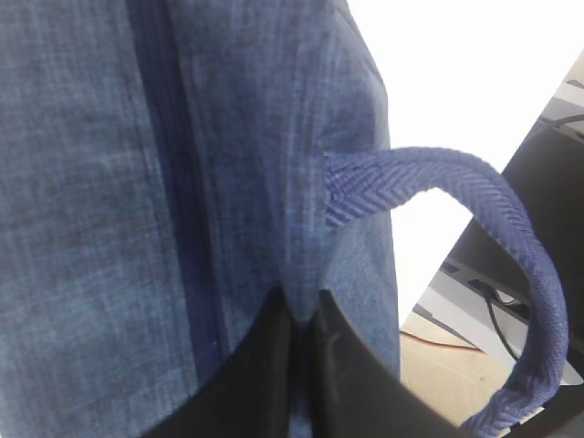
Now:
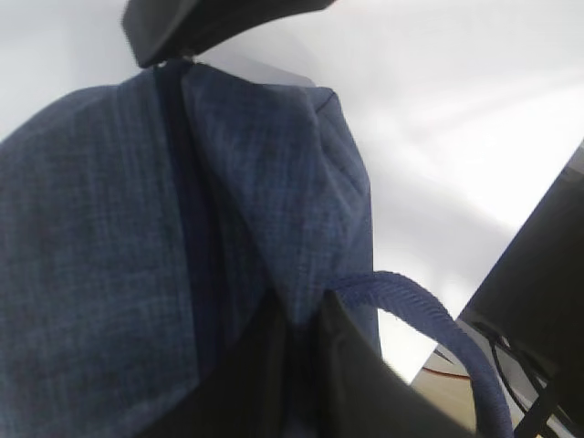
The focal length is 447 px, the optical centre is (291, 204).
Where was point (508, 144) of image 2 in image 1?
[507, 61]
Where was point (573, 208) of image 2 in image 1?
[569, 161]
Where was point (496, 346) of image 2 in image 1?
[492, 303]
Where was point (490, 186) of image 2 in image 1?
[489, 106]
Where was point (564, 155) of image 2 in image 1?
[563, 72]
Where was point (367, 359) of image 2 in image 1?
on the gripper
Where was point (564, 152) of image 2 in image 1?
[563, 70]
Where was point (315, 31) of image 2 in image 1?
out of view
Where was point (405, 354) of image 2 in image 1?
[404, 282]
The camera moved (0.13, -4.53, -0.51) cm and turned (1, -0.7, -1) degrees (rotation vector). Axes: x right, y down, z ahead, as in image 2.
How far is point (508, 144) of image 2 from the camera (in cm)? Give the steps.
In image 1: (507, 61)
Lens distortion: small
With the camera's turn undone = (507, 61) rotated by (-1, 0.7, 1) degrees = (515, 73)
Disparity in y = 73 − 144 = -71 px
Pixels from centre = 73 − 204 = -131 px
Depth = (focal length × move down − pixels from centre × move ahead) / disparity = (447 × (-4.53) − (-131) × (-0.51)) / (-71) = (-2024.91 − 66.81) / (-71) = -2091.72 / (-71) = 29.5 cm
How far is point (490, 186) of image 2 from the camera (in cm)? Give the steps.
In image 1: (489, 106)
Lens distortion: small
With the camera's turn undone = (489, 106) rotated by (-1, 0.7, 1) degrees = (496, 117)
Disparity in y = 117 − 186 = -69 px
Pixels from centre = 117 − 204 = -87 px
Depth = (focal length × move down − pixels from centre × move ahead) / disparity = (447 × (-4.53) − (-87) × (-0.51)) / (-69) = (-2024.91 − 44.37) / (-69) = -2069.28 / (-69) = 30.0 cm
